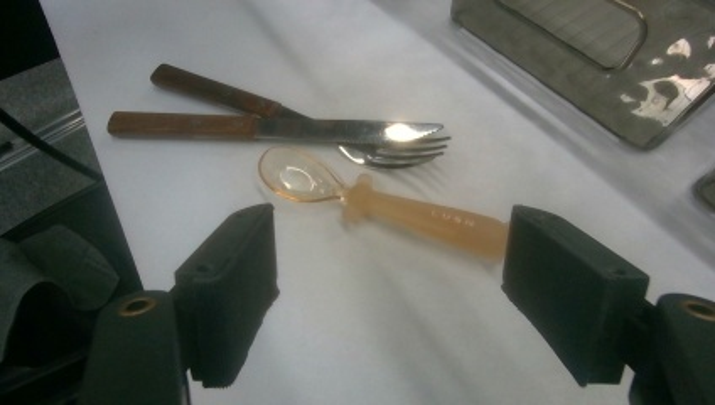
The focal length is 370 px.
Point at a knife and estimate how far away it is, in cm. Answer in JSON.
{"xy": [130, 124], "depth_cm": 22.6}
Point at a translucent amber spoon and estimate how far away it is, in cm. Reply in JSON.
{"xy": [295, 174], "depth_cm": 20.6}
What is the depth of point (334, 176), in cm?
20.3
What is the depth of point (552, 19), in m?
0.18
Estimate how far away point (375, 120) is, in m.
0.21
